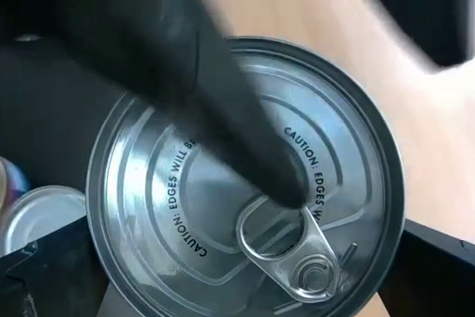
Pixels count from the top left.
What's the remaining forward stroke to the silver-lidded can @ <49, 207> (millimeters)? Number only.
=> 128
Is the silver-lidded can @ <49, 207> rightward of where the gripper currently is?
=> no
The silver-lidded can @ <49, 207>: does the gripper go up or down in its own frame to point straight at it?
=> down
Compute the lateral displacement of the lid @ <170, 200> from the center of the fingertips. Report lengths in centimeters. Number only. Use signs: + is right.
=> -2.4
